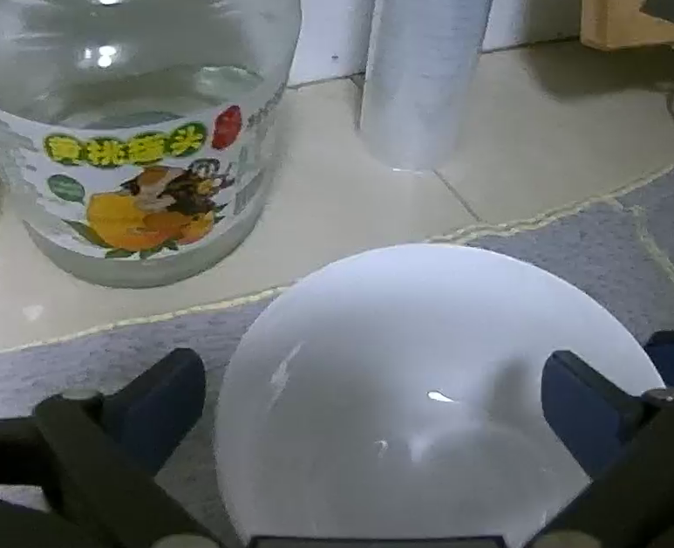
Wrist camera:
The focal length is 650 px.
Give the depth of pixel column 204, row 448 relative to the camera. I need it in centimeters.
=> around 18.4 cm
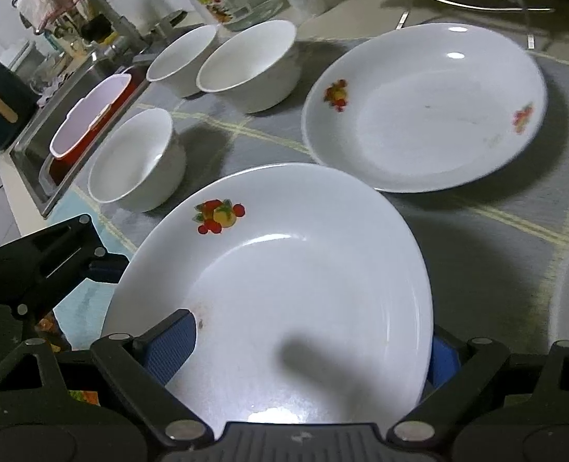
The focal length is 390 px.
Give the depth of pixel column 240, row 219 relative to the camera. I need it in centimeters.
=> around 19.7 cm
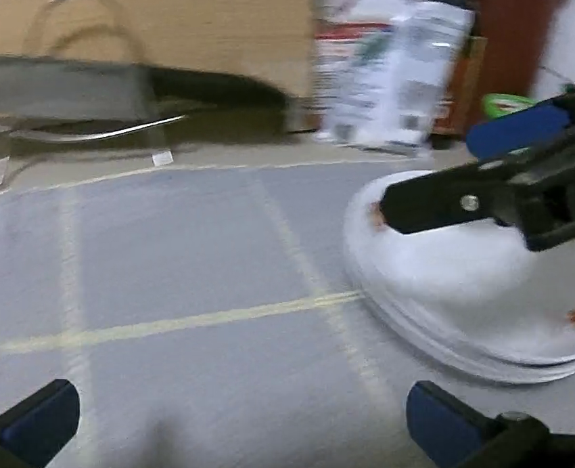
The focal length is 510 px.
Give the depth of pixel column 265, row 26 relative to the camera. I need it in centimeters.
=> around 40.2 cm
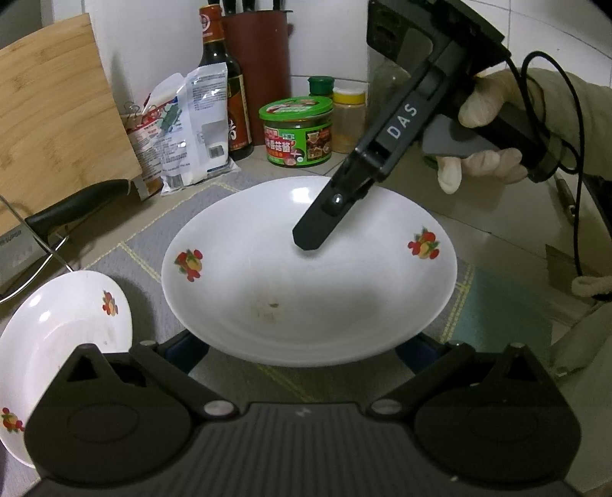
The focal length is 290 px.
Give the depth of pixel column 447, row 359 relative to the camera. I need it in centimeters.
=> around 7.8 cm
